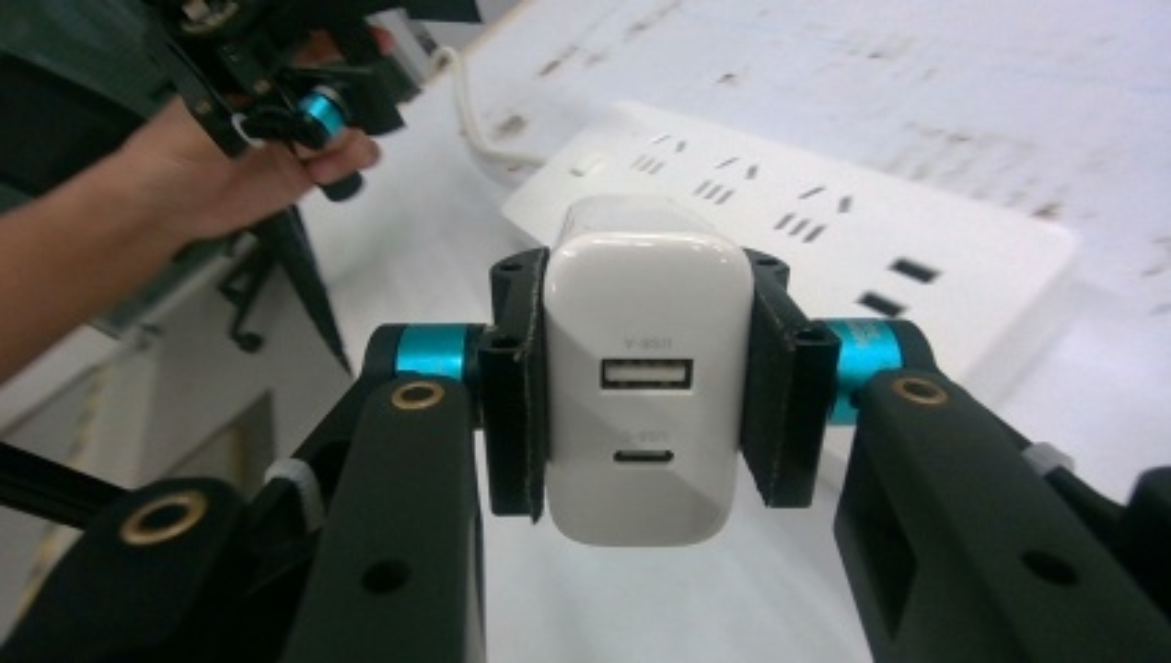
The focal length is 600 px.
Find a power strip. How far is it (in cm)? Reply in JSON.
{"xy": [896, 250], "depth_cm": 17.5}
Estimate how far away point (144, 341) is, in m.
2.33
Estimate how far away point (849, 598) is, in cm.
15.6
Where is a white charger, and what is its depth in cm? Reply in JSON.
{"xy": [647, 280], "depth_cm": 9.2}
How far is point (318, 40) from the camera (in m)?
0.28
